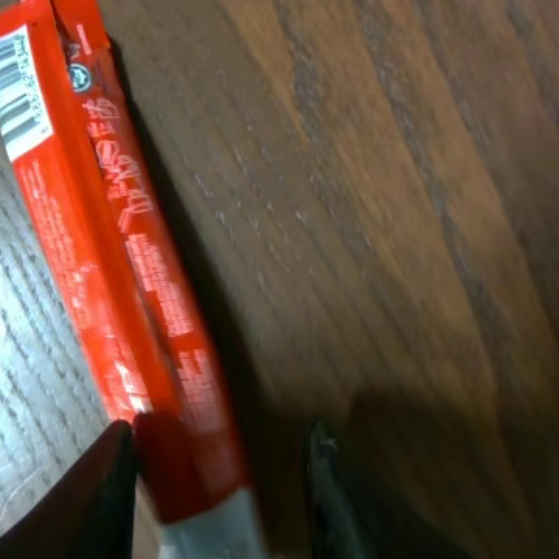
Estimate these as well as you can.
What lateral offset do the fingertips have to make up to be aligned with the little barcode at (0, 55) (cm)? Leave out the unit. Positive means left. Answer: 4.8
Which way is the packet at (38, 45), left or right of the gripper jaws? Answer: left
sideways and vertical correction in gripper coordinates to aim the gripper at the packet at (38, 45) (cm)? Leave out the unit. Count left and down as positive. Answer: 3.9, -7.2
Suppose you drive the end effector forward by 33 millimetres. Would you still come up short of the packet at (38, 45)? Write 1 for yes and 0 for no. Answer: 1
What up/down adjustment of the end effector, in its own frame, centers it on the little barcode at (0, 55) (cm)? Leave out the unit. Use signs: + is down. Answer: -7.0
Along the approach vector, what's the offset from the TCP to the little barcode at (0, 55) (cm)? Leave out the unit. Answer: 5.3
